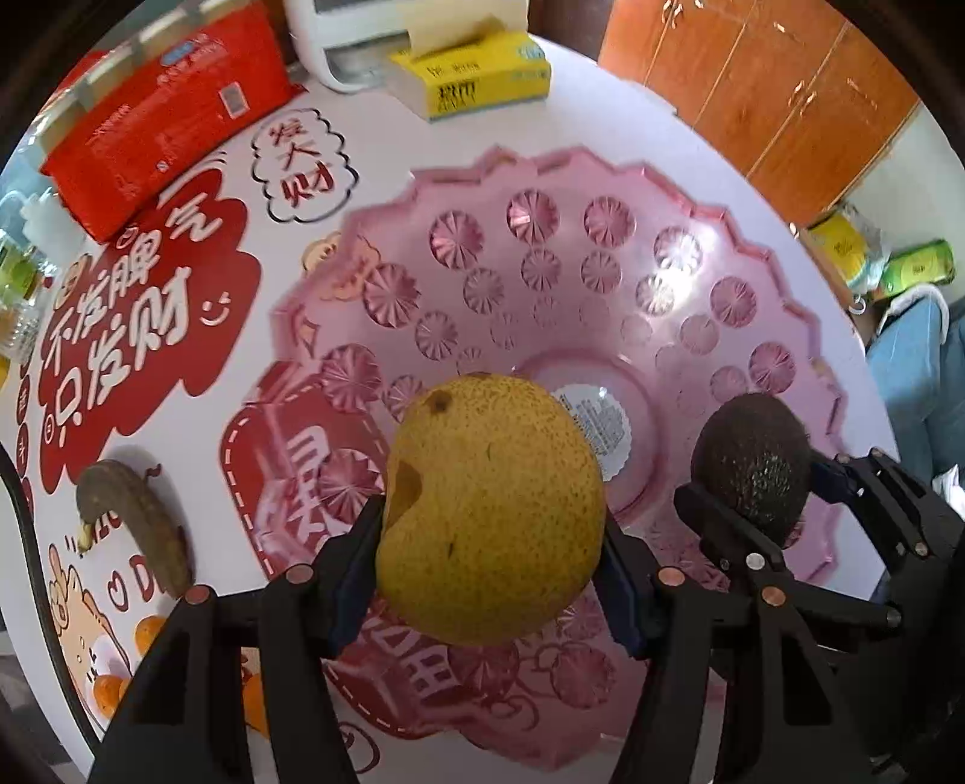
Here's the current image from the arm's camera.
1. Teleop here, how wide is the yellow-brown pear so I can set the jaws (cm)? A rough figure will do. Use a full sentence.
Side to side, the width of the yellow-brown pear is about 6 cm.
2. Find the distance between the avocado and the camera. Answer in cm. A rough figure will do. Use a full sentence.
The camera is separated from the avocado by 11 cm.
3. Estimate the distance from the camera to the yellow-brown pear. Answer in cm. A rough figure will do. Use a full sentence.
The image puts the yellow-brown pear at a depth of 8 cm.
